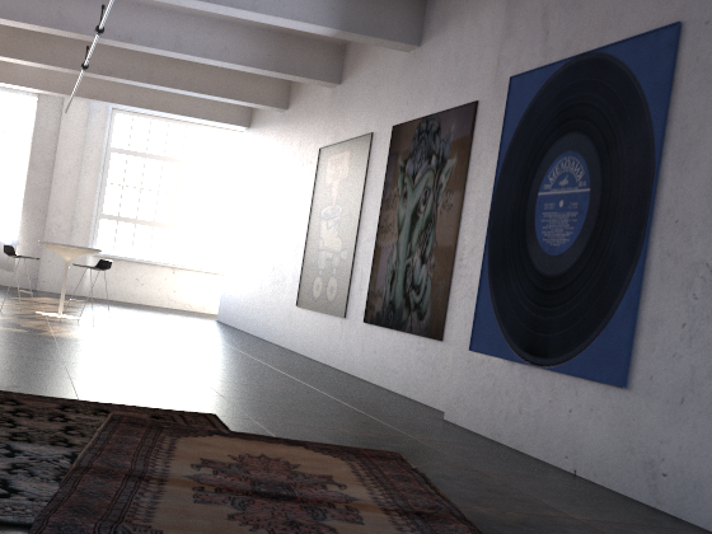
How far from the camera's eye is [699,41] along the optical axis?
634 centimetres

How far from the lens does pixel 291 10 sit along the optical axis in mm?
11206

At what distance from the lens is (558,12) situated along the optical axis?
8.10 m

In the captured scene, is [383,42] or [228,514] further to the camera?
[383,42]

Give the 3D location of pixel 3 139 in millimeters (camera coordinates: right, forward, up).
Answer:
(-6755, 21289, 2447)

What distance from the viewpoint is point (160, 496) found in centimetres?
422

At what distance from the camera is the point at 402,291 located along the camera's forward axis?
1100 cm

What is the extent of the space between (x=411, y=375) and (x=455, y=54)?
9.91 ft

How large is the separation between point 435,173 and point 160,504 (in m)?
6.90

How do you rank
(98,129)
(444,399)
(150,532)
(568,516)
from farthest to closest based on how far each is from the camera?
(98,129), (444,399), (568,516), (150,532)

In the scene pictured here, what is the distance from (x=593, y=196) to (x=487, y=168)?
5.88ft

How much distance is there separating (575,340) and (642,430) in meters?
0.98

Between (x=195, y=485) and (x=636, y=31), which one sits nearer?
(x=195, y=485)

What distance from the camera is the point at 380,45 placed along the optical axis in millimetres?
11782

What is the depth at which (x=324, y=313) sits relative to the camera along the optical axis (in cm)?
1352

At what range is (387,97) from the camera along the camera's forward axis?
1243 centimetres

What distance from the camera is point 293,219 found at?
15773 mm

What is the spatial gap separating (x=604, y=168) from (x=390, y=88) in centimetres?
552

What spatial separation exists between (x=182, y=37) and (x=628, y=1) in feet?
25.4

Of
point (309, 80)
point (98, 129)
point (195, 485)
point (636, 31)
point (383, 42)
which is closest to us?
point (195, 485)

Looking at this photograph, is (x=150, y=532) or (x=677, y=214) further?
(x=677, y=214)

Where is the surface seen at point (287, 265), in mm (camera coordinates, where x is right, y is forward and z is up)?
(-952, 15659, 25)

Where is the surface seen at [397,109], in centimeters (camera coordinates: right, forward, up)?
(43, 1202, 166)
